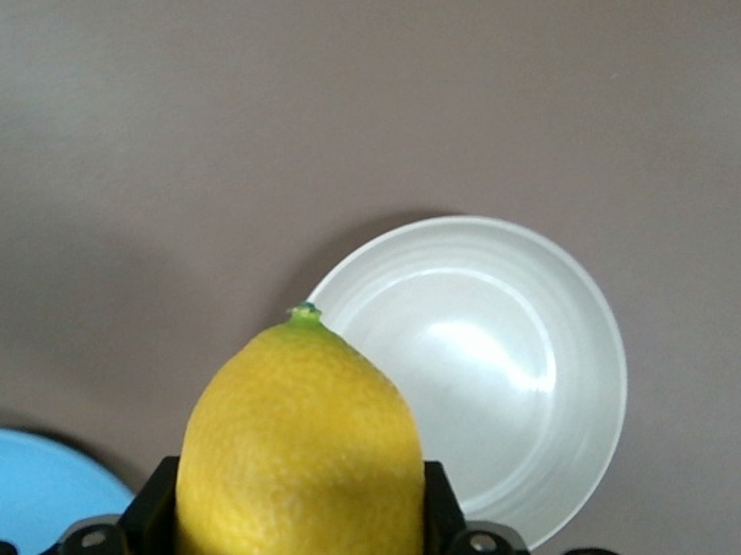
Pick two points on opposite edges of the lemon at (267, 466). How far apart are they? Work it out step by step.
Physical size ≈ 5.9 cm
Edge pixels: (180, 466), (422, 466)
Apparent size = 422 - 180 = 242 px
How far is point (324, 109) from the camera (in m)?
0.304
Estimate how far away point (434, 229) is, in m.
0.296
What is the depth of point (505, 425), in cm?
32.7
